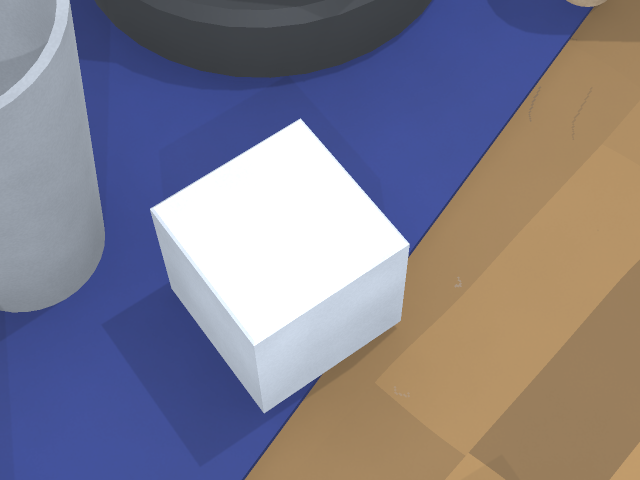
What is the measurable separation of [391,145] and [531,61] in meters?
0.06

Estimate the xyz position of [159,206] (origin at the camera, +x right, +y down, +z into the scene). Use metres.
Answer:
(-0.045, -0.009, 0.326)

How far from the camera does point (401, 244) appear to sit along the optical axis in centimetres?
32.0

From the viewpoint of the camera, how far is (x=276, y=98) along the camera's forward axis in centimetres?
40.7

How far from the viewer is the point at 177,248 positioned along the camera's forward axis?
1.062ft

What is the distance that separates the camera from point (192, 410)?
0.35 metres

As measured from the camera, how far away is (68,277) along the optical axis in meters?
0.36

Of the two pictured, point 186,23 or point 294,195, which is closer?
point 294,195

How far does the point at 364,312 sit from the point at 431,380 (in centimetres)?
3.6

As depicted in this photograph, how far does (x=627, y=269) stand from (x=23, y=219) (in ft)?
0.62

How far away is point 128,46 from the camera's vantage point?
418 mm

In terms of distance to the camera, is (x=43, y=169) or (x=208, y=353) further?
(x=208, y=353)

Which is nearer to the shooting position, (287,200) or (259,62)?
(287,200)

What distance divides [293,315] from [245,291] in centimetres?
1.5

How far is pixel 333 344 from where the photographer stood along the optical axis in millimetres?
343

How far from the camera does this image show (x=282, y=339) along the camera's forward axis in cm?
31.5

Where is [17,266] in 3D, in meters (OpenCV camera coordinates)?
(-0.087, 0.008, 0.336)

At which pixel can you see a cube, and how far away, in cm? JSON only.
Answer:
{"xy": [283, 262], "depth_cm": 31.7}
